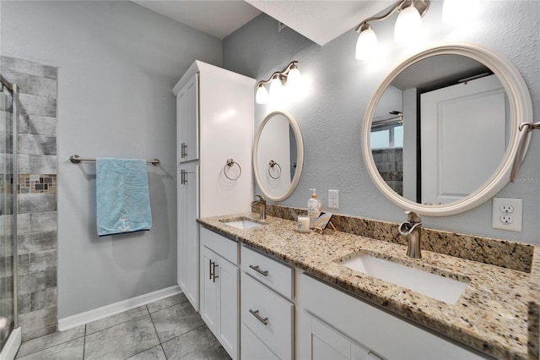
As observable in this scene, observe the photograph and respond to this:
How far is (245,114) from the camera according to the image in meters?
2.10

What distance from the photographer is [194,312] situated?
207 centimetres

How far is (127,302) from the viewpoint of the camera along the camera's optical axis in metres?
2.10

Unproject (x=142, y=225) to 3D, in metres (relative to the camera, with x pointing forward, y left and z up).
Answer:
(2.04, 1.14, -0.40)

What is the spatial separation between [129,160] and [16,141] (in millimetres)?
695

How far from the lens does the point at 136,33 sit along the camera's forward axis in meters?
2.14

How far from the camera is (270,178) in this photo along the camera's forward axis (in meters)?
1.97

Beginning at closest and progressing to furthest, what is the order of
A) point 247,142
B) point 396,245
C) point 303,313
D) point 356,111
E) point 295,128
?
point 303,313, point 396,245, point 356,111, point 295,128, point 247,142

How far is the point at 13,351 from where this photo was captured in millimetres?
1542

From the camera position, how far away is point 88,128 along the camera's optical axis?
75.7 inches

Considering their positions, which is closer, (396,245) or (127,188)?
(396,245)

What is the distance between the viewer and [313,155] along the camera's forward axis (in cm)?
164

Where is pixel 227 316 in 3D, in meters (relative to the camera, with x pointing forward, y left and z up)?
(1.44, 0.27, -0.86)

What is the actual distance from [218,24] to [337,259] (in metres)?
2.54

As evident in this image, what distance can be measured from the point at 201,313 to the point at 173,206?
3.42ft

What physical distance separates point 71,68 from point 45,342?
210cm

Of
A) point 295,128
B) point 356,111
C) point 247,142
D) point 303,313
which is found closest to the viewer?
point 303,313

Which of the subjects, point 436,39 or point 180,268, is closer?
point 436,39

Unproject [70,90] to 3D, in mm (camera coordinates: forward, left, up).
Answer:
(1846, 1610, 718)

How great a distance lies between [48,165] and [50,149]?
12 centimetres

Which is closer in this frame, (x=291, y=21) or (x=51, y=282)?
(x=291, y=21)

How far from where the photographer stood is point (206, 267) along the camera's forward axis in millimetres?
1720

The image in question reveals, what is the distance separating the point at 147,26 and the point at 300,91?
1687 millimetres
